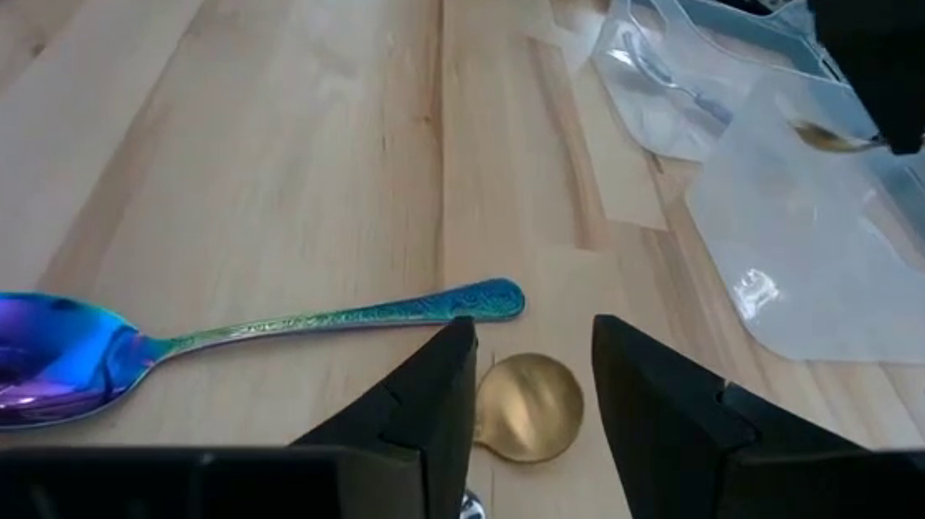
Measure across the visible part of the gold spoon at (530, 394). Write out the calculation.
Physical size ≈ 3.8 cm
Edges: (525, 461), (534, 354)
Size in the image = sqrt((534 - 525)^2 + (461 - 354)^2) = 107 px
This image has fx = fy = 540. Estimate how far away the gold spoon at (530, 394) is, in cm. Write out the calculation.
Distance from the camera = focal length * physical size / size in the image = 540 * 3.8 / 107 = 19.2 cm
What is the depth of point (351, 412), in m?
0.07
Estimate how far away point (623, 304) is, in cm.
26.4
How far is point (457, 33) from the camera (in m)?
0.37
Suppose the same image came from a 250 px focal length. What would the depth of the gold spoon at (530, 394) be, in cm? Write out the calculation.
Distance from the camera = focal length * physical size / size in the image = 250 * 3.8 / 107 = 8.9 cm
